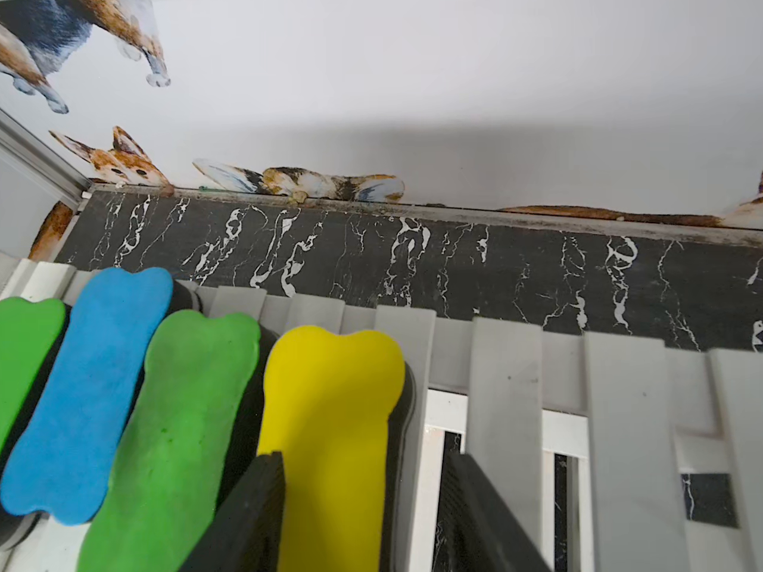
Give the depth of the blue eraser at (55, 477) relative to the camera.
approx. 111 mm
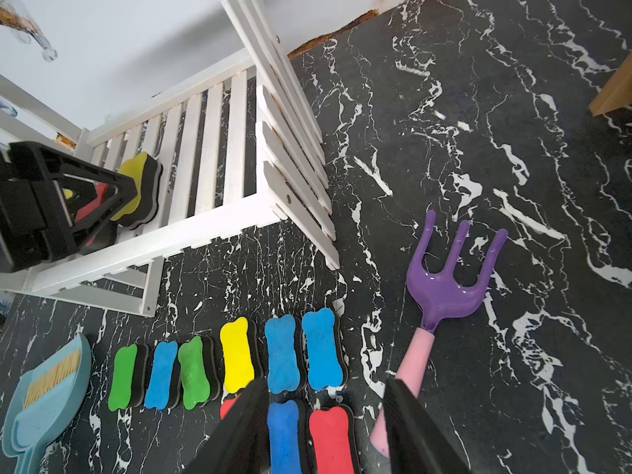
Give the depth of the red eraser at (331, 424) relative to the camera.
approx. 242 mm
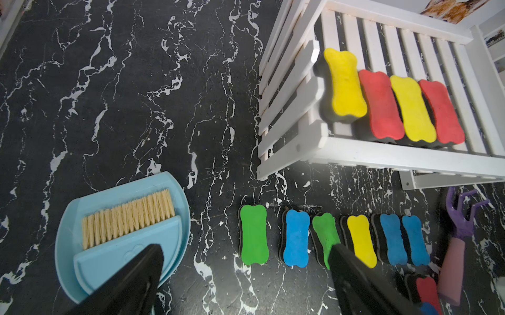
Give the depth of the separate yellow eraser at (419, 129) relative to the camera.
approx. 169 mm
